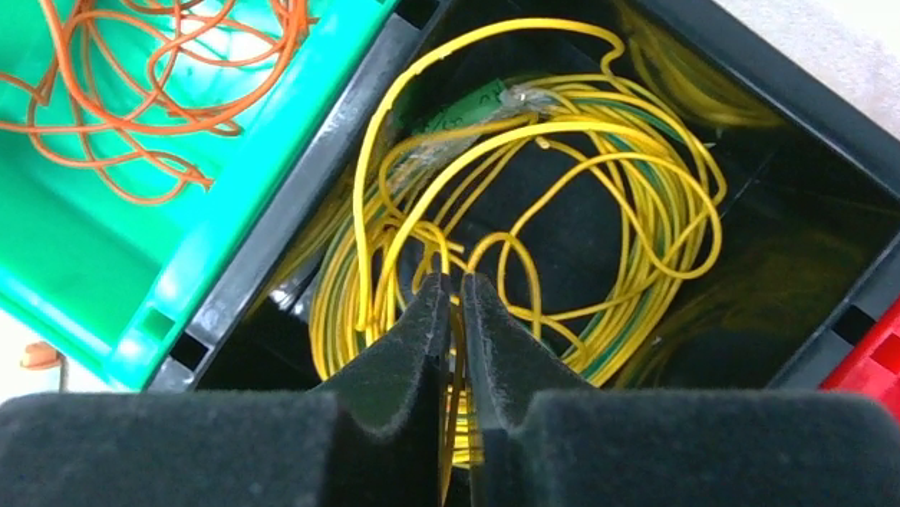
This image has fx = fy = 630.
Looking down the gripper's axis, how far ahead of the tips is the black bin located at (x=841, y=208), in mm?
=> 12 millimetres.
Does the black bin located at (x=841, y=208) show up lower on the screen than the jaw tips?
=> No.
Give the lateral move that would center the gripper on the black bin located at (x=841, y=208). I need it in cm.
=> 9.2 centimetres right.
